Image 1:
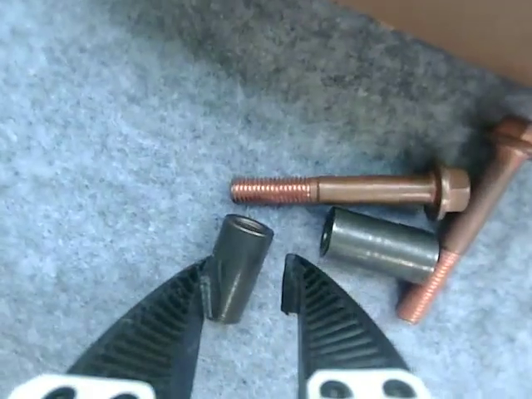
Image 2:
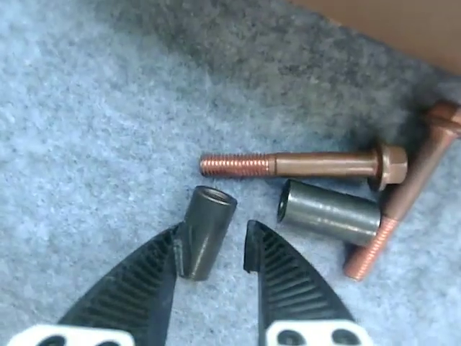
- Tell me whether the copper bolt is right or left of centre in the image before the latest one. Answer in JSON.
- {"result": "right"}
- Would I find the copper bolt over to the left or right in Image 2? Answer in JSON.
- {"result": "right"}
